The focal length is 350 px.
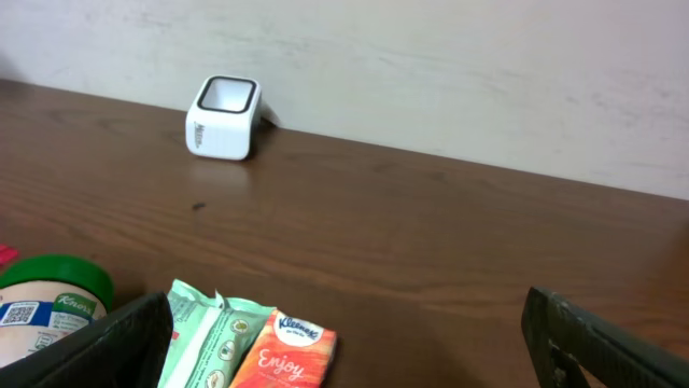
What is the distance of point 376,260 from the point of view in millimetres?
361

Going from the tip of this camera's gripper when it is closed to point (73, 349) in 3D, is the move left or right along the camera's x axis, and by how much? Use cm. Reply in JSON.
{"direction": "left", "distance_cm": 4.9}

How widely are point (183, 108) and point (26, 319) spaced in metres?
0.515

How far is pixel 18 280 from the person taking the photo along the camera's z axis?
20.6cm

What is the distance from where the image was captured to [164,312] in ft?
0.304

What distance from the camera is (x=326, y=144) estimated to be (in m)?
0.588

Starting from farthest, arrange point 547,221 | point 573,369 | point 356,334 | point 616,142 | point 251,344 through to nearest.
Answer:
point 616,142 > point 547,221 > point 356,334 > point 251,344 > point 573,369

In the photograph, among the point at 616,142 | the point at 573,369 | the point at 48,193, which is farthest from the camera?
the point at 616,142

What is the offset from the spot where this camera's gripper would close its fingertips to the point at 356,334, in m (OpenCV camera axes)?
(0.013, 0.080, 0.188)

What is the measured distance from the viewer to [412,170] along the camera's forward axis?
55.1 centimetres

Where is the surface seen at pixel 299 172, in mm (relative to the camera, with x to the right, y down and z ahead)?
(-59, -27, 497)

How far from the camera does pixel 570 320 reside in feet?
0.250

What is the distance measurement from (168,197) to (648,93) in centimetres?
69.2

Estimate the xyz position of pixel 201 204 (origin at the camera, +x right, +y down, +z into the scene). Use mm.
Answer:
(-161, 14, 404)

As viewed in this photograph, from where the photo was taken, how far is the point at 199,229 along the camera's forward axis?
0.366 metres

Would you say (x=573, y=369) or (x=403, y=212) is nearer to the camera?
(x=573, y=369)

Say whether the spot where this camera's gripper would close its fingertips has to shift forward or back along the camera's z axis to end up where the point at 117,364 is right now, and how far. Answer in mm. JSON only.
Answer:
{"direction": "back", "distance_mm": 20}

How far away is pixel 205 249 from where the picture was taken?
34.2 cm

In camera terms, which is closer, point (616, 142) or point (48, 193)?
point (48, 193)

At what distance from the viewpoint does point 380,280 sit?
1.108 ft

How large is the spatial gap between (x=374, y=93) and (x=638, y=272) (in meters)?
0.426

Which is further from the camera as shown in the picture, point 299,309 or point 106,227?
point 106,227

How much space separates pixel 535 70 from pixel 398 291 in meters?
0.417

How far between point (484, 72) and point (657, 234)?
1.091 feet

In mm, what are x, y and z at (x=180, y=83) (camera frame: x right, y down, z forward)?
(-284, -192, 613)

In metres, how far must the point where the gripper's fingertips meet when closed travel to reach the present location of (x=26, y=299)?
0.205

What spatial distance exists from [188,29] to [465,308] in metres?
0.575
